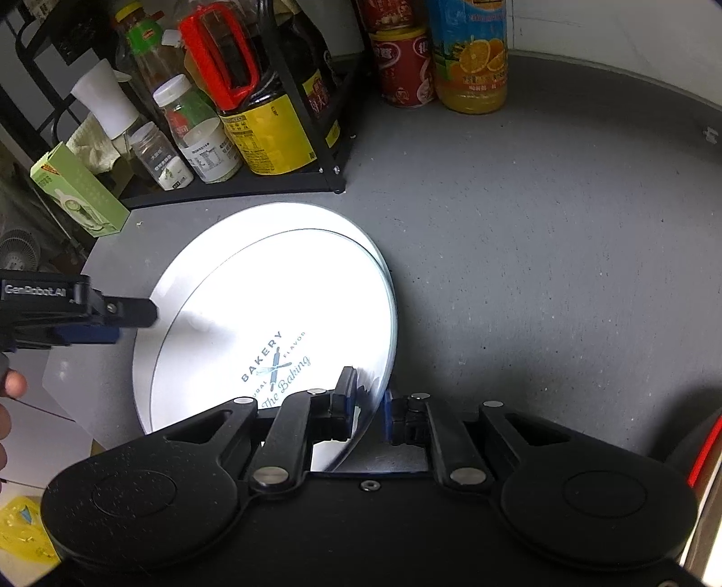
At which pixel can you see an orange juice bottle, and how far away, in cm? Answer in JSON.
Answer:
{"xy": [472, 54], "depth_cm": 24.5}

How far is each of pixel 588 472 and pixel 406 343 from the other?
0.170 m

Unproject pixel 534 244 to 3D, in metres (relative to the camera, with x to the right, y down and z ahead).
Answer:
(0.123, -0.039, 0.228)

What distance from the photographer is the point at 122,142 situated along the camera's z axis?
29.1 centimetres

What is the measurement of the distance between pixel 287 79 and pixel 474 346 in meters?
0.220

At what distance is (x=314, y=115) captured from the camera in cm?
22.6

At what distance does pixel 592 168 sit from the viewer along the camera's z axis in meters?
0.248

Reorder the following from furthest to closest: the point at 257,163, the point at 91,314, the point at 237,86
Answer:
the point at 257,163
the point at 237,86
the point at 91,314

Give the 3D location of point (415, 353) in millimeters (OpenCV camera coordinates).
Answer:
(29, 37, 213)

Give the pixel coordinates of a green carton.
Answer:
(79,194)

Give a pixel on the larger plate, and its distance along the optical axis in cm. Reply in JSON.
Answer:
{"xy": [280, 217], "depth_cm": 21.5}

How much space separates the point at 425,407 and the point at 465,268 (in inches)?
6.22

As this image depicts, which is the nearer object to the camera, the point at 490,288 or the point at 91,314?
the point at 91,314

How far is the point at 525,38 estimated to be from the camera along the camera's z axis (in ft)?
0.893

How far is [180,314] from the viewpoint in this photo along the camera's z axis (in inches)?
8.53

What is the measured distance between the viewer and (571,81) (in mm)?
288

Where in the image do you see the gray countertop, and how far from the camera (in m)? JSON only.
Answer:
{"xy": [542, 253], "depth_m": 0.223}

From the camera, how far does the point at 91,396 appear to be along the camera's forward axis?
26.0 centimetres

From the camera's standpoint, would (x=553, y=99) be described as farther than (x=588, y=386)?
Yes

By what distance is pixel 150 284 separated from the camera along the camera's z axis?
30.4 centimetres

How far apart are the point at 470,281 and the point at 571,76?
0.310 metres
